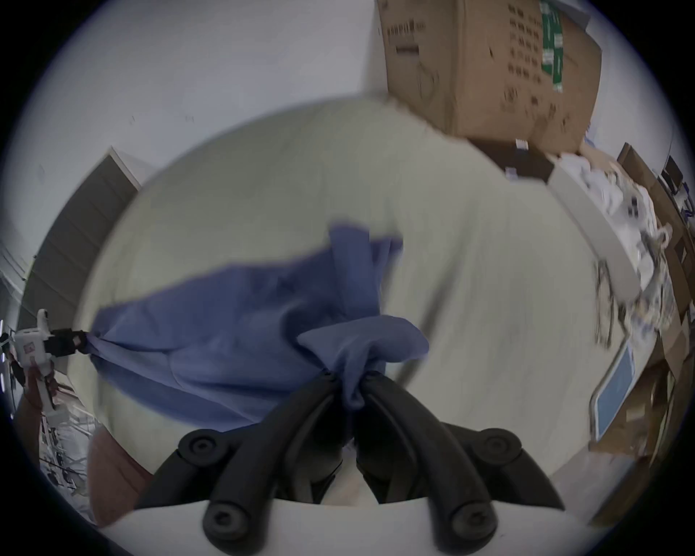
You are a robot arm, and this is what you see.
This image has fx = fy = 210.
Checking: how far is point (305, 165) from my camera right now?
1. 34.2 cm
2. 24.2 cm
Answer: 1. 34.2 cm
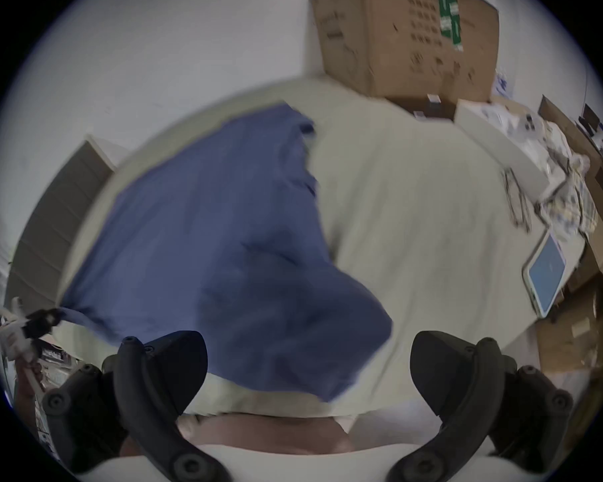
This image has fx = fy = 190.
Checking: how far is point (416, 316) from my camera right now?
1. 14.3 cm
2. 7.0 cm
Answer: 1. 14.3 cm
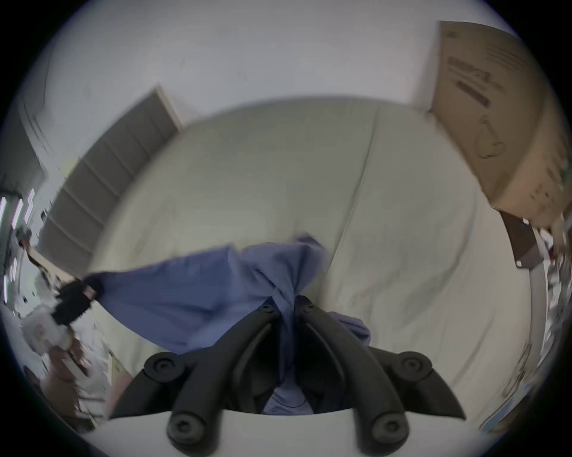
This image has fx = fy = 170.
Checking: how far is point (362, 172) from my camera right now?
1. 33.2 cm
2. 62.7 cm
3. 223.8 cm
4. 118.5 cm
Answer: 1. 33.2 cm
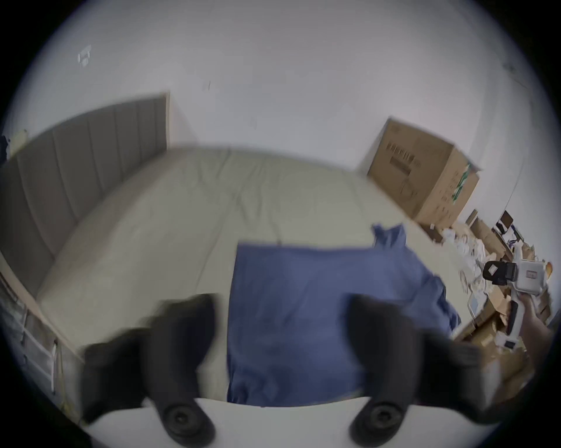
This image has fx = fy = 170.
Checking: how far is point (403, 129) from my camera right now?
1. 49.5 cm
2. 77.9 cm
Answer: 2. 77.9 cm
